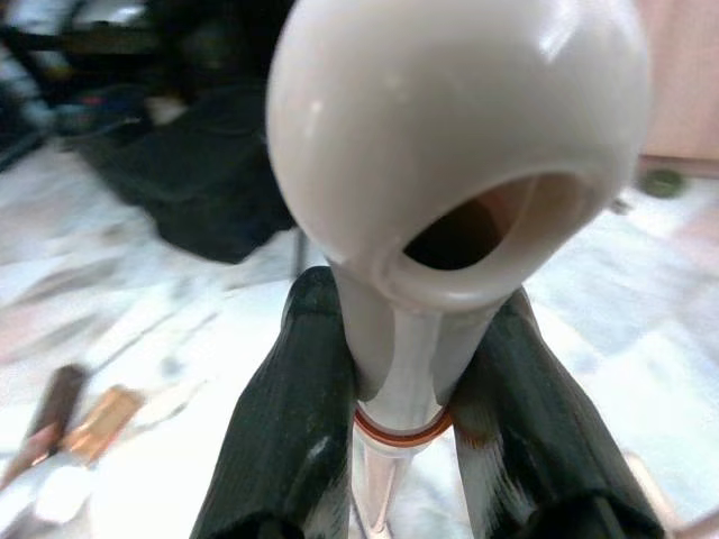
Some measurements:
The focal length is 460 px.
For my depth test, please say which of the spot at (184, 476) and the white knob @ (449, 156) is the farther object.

the spot at (184, 476)

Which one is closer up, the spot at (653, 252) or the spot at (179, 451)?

the spot at (179, 451)

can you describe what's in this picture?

two dark gripper fingers are holding a glossy off-white object with a rounded end and a hole in it, above a pale, blurry marbled surface with a few other items and something black in the background.

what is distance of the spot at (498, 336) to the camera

~6.8 cm

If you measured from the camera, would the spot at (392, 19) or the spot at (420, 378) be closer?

the spot at (392, 19)

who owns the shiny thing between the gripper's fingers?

i can't tell who owns it from a photo.

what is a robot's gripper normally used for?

it's normally used for grabbing and holding things.

